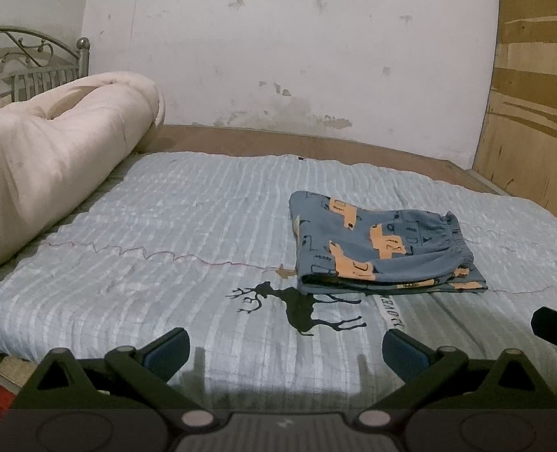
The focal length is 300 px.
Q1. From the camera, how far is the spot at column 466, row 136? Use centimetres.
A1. 135.2 centimetres

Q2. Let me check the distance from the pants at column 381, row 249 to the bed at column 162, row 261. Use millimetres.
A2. 240 millimetres

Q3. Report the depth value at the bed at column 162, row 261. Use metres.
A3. 0.305 metres

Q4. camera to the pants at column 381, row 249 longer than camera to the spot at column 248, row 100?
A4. no

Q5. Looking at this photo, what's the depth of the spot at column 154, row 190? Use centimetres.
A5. 49.8 centimetres

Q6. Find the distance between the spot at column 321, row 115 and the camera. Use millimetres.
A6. 1419 millimetres

